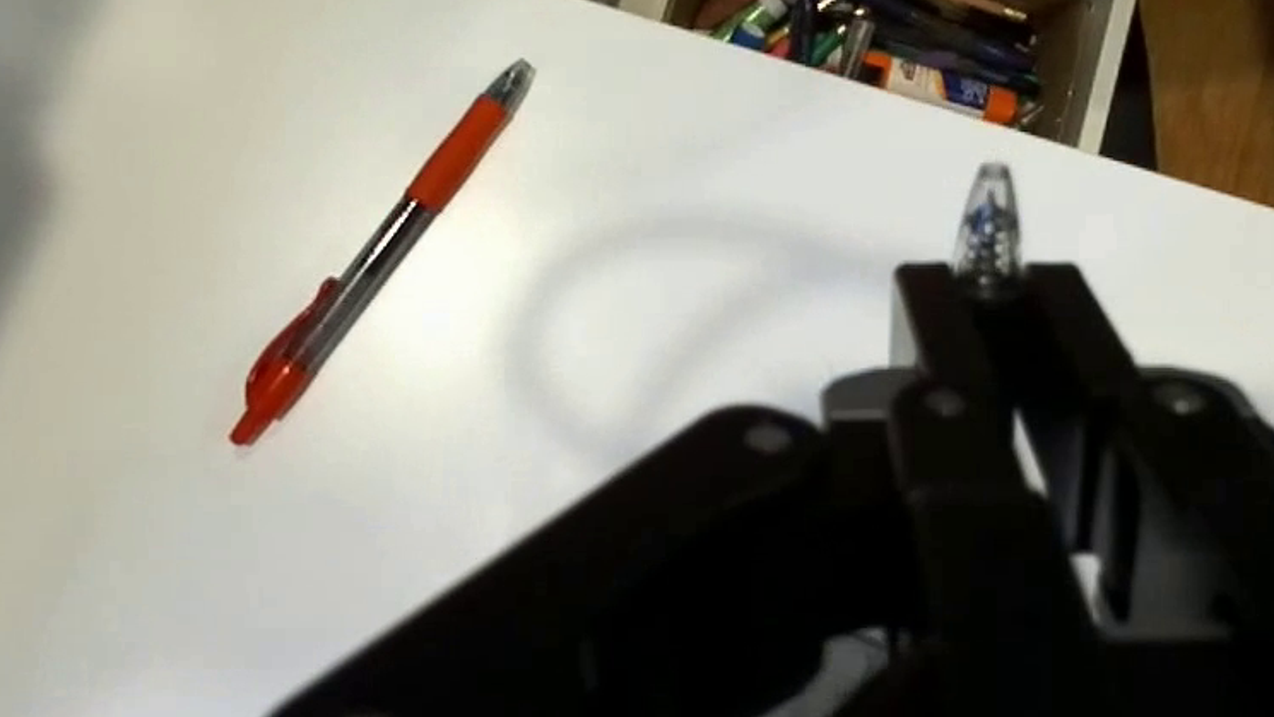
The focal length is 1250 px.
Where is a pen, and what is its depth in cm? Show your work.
Position in the image: (306, 343)
Endpoints: (231, 439), (521, 60)
Size in the image = √((521 - 231)² + (439 - 60)²) = 477 px
True size ≈ 14.0 cm
Distance from the camera = focal length × true size / size in the image = 1250 × 14.0 / 477 = 36.7 cm
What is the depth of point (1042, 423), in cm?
15.1
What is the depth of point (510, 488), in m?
0.377
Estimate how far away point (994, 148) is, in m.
0.401
